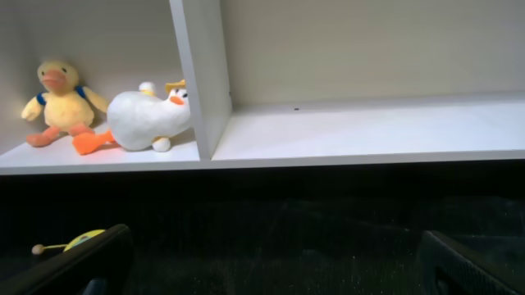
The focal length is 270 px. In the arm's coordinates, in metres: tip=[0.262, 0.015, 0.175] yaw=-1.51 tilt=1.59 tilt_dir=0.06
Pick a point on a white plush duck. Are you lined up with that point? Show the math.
White plush duck: pixel (148, 119)
Spot straight below the gripper: below the picture
Gap right in the picture ≈ -0.148 m
Gap up in the picture ≈ 0.233 m
Picture right, in the arm's axes = (cos(yaw), sin(yaw)) = (cos(-1.51), sin(-1.51)) = (0.061, -0.998)
Picture up, in the arm's axes = (-sin(yaw), cos(yaw)) = (0.998, 0.061)
Move = gap right × picture right + gap up × picture up = -0.148 × (0.061, -0.998) + 0.233 × (0.998, 0.061) = (0.224, 0.162) m
New position = tip + move = (0.262, 0.015) + (0.224, 0.162) = (0.486, 0.177) m
Distance to move = √(0.224² + 0.162²) = 0.276 m
Lined up (within 0.02 m)? 0.276 ≥ 0.02, so no
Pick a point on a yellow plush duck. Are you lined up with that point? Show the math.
Yellow plush duck: pixel (68, 111)
Spot straight below the gripper: below the picture
Gap right in the picture ≈ -0.308 m
Gap up in the picture ≈ 0.309 m
Picture right, in the arm's axes = (cos(yaw), sin(yaw)) = (cos(-1.51), sin(-1.51)) = (0.061, -0.998)
Picture up, in the arm's axes = (-sin(yaw), cos(yaw)) = (0.998, 0.061)
Move = gap right × picture right + gap up × picture up = -0.308 × (0.061, -0.998) + 0.309 × (0.998, 0.061) = (0.290, 0.326) m
New position = tip + move = (0.262, 0.015) + (0.290, 0.326) = (0.552, 0.341) m
Distance to move = √(0.290² + 0.326²) = 0.436 m
Lined up (within 0.02 m)? 0.436 ≥ 0.02, so no
